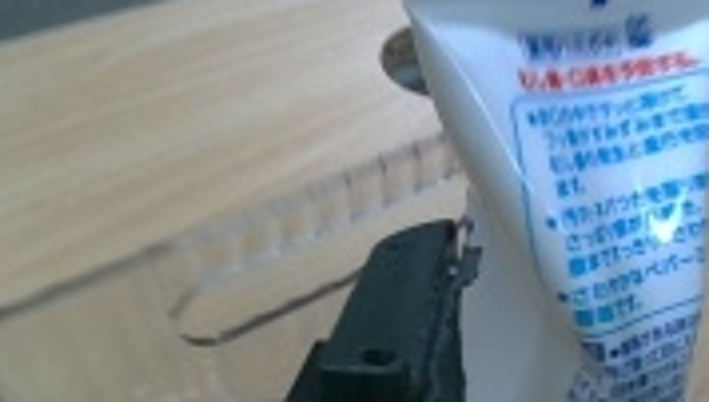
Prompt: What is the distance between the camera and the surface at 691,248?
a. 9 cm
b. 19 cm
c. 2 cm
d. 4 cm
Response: a

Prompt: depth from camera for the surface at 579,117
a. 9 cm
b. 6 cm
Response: a

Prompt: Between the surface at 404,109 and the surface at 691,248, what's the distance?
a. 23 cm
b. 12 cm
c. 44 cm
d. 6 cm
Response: a

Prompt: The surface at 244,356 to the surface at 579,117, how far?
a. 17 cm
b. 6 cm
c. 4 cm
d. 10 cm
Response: a

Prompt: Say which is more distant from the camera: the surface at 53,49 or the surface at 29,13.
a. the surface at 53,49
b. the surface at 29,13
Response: b

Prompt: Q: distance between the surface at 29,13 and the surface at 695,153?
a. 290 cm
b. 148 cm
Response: b

